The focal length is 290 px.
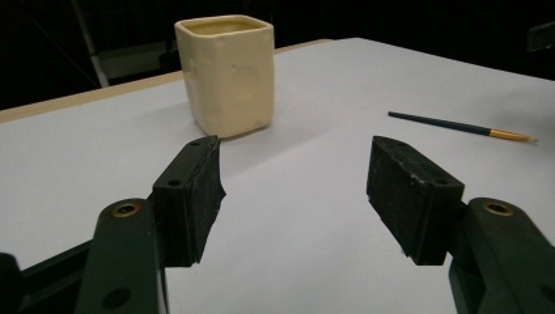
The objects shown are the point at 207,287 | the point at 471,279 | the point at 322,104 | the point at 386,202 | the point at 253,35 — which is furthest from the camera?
the point at 322,104

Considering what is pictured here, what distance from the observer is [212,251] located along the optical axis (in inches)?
7.69

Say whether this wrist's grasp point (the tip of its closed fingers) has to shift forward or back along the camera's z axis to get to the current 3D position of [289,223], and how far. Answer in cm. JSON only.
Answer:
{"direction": "forward", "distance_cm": 10.5}

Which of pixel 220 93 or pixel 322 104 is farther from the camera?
pixel 322 104

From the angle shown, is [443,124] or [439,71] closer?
[443,124]

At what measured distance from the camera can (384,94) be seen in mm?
409

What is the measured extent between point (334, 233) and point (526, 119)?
0.317 metres

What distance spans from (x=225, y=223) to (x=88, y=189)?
0.434 feet

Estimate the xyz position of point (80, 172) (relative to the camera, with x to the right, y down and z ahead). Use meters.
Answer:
(-0.186, 0.014, 0.267)

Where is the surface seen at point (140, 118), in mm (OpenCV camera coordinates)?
(-171, -49, 355)

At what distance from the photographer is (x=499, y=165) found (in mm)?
275

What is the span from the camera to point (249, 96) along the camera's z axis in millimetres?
288

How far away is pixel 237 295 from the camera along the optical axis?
0.171 meters

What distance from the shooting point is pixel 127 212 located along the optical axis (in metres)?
0.073

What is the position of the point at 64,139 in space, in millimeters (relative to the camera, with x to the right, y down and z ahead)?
(-238, -20, 316)

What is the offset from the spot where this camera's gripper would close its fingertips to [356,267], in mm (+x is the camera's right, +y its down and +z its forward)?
(42, 71, 74)

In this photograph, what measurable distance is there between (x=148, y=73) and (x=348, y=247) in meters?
1.787

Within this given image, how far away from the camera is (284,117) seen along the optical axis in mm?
356

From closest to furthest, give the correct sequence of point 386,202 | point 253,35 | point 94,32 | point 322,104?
point 386,202 → point 253,35 → point 322,104 → point 94,32

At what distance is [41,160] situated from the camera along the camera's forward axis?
0.282 metres

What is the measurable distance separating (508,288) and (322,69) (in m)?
0.479

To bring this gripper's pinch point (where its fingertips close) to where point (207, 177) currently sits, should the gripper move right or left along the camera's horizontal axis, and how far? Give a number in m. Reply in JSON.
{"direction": "left", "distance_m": 0.032}

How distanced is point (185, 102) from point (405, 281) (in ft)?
1.094

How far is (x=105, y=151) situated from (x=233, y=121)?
5.46 inches

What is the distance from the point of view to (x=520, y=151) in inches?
11.63

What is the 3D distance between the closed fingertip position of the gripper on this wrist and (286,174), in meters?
0.153

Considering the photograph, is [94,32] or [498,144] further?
[94,32]
